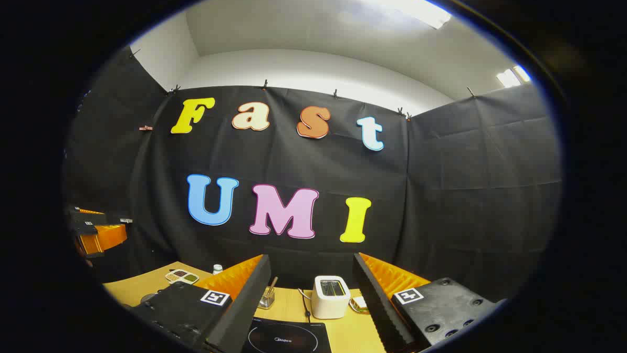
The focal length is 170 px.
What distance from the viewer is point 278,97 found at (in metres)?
1.086

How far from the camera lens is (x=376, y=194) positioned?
1025 millimetres

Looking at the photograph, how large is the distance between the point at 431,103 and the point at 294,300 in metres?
2.773

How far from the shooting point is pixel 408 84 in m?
1.733

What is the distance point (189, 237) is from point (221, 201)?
0.350 m

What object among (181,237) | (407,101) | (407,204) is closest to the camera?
(181,237)

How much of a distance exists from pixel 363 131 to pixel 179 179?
4.172 feet

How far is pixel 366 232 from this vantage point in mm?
963

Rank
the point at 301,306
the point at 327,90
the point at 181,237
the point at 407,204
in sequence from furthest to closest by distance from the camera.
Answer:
1. the point at 327,90
2. the point at 407,204
3. the point at 181,237
4. the point at 301,306

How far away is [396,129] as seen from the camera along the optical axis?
1.193 meters

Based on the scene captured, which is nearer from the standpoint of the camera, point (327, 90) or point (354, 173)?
point (354, 173)

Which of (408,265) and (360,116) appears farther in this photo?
(360,116)

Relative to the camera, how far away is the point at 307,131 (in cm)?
105.6

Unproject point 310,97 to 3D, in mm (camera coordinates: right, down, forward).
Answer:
(-20, -680, 1151)

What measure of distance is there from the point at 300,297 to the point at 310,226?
462mm

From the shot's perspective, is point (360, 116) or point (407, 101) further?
point (407, 101)

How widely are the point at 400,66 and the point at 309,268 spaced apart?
2875 mm

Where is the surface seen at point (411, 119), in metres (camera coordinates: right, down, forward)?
(0.872, -0.578, 1.232)

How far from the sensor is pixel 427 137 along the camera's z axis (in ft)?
3.423

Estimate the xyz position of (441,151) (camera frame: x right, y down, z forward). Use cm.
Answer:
(88.6, -20.2, 90.5)

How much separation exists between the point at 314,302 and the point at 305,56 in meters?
2.308

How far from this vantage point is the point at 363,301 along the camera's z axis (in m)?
0.517

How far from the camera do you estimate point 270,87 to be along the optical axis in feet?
3.569
